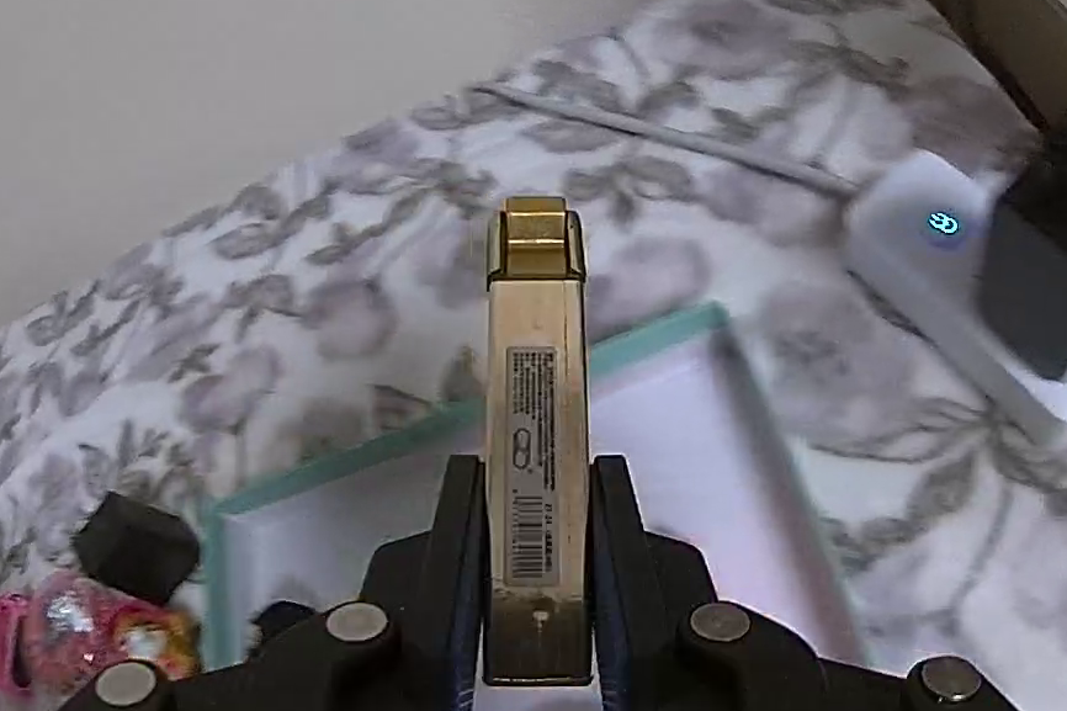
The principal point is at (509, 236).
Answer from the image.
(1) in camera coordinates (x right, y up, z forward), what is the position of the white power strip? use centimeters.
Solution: (13.5, 0.5, 23.4)
